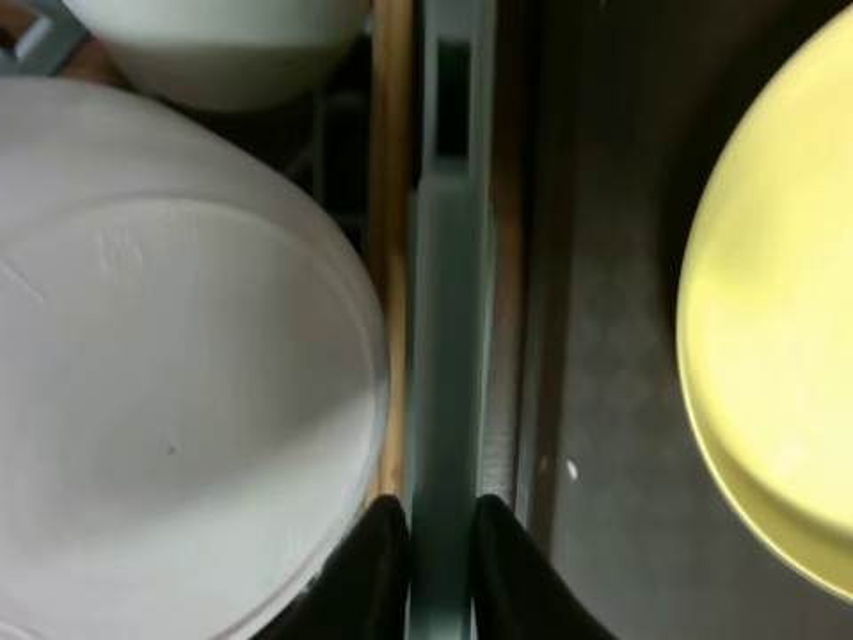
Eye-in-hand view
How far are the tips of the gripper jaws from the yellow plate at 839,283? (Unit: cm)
15.1
